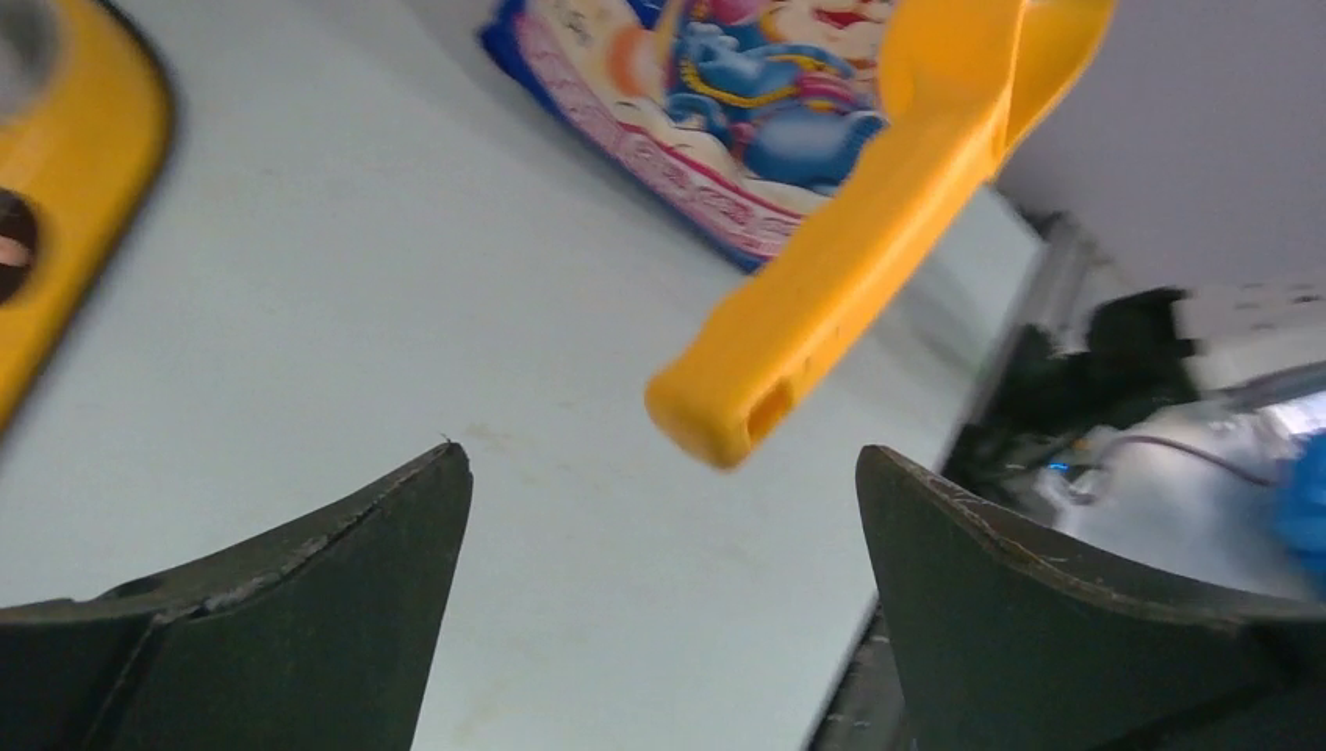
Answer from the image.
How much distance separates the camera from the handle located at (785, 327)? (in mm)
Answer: Around 137 mm.
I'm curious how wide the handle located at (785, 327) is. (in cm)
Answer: Approximately 2.6 cm.
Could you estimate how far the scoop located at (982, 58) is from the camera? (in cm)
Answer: Maybe 16.2 cm.
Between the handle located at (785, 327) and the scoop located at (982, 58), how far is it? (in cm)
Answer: The distance is about 8.9 cm.
